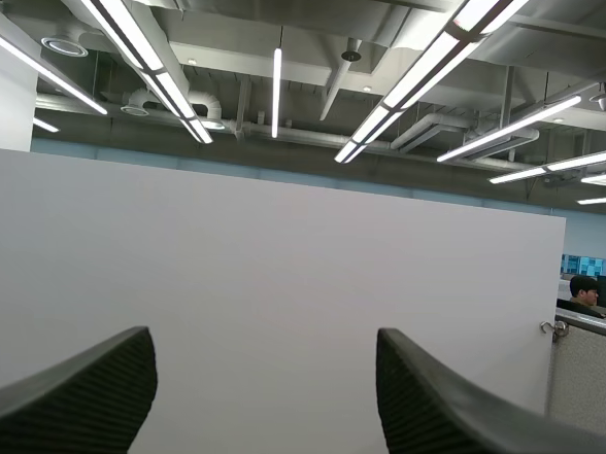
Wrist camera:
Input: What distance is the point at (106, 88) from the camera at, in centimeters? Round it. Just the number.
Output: 446
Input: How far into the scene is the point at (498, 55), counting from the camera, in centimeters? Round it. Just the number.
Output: 233
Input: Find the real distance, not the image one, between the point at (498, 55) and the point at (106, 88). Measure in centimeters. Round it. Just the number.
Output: 398
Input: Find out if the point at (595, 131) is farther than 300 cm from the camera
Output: Yes.
